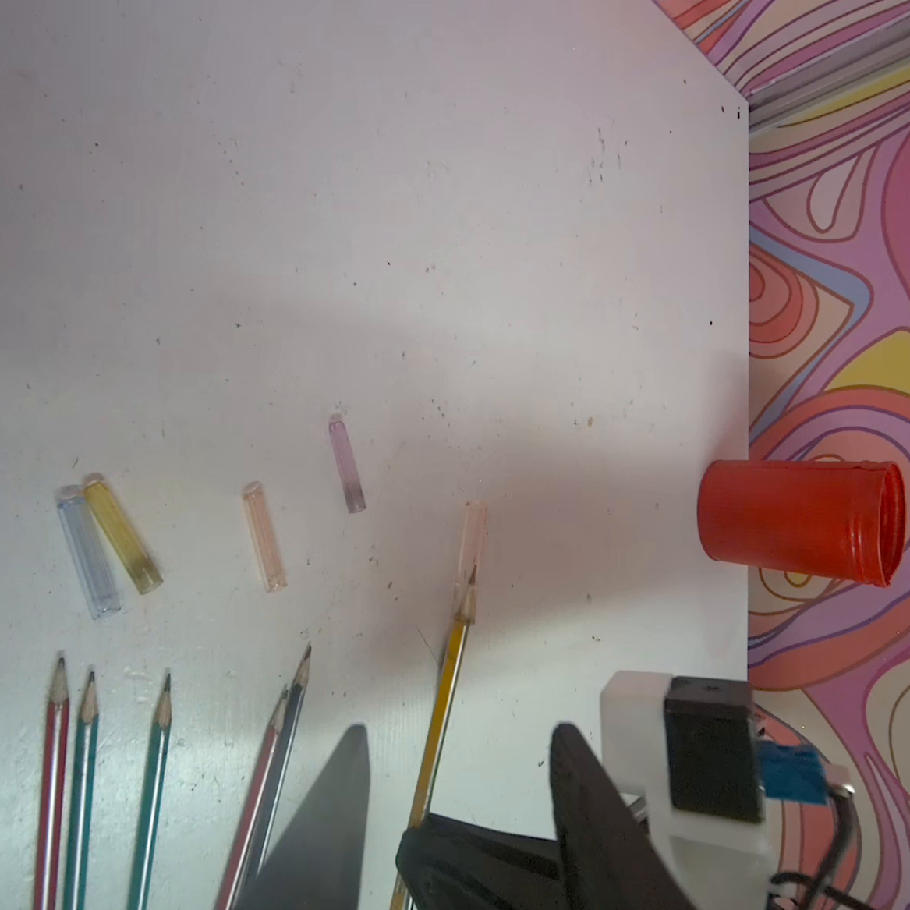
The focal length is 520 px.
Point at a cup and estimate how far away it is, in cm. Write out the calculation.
Pixel: (798, 522)
Edge pixels: (800, 572), (803, 461)
Size in pixels = √((803 − 800)² + (572 − 461)²) = 111 px
True size ≈ 9.8 cm
Depth = focal length × true size / size in pixels = 520 × 9.8 / 111 = 45.9 cm
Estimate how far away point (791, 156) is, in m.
0.66
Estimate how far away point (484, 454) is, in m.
0.36
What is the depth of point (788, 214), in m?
0.66
